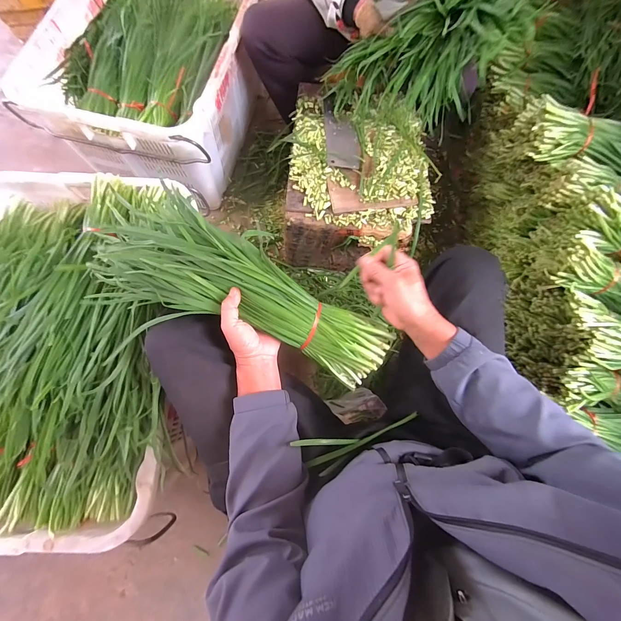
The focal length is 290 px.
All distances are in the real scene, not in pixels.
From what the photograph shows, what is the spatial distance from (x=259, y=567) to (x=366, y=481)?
148 millimetres

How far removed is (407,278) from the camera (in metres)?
0.416

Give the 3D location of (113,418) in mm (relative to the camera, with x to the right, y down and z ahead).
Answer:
(-310, 170, 460)

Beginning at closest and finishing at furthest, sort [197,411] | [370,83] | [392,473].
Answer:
[392,473] → [197,411] → [370,83]

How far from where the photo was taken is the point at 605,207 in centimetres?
56.1

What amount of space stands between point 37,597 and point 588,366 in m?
1.373

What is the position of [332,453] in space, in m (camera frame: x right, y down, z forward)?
(0.035, 0.225, 0.461)

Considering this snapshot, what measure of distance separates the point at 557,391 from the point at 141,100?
1.236m

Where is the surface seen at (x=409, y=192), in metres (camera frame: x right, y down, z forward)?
(0.257, -0.305, 0.758)

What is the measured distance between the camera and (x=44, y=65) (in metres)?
0.760

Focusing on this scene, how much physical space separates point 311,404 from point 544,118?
30.71 inches

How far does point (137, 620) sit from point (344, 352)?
2.858ft

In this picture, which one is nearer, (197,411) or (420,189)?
(197,411)

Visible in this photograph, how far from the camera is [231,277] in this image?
0.432 metres

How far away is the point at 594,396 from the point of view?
62.0cm

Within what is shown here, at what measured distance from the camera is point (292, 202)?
74.3cm

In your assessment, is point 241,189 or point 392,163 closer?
point 392,163

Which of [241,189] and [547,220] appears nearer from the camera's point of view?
[547,220]

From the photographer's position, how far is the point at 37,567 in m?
0.732

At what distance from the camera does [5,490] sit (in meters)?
0.485

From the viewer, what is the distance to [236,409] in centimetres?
42.5

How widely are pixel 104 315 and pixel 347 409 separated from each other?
20.43 inches

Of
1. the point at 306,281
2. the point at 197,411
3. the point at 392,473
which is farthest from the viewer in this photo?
the point at 306,281
